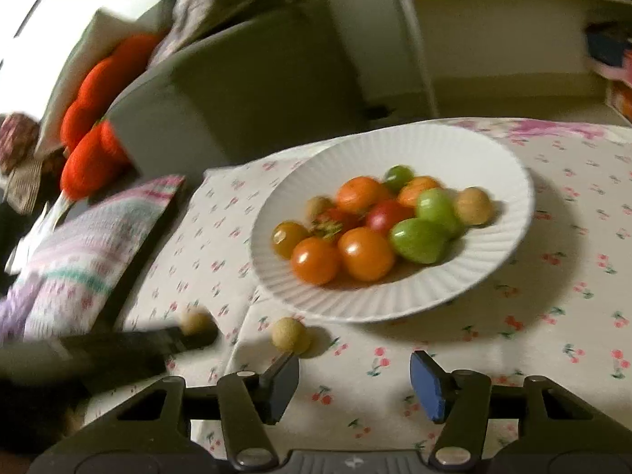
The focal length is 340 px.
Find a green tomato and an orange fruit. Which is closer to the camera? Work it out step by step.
Green tomato: at (419, 241), depth ≈ 19.5 cm
Orange fruit: at (359, 193), depth ≈ 24.3 cm
Depths: 19.5 < 24.3
Answer: green tomato
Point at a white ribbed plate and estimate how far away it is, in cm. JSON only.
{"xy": [464, 159], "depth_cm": 25.0}
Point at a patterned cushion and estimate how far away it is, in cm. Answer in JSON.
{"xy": [82, 261], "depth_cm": 32.1}
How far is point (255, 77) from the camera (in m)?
0.452
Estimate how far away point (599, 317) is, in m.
0.168
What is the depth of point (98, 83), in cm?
45.8
